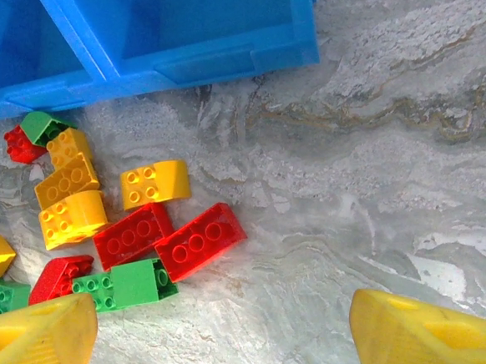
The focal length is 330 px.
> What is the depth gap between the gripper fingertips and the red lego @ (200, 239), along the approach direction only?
Approximately 13.4 cm.
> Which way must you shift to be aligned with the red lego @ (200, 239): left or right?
Left.
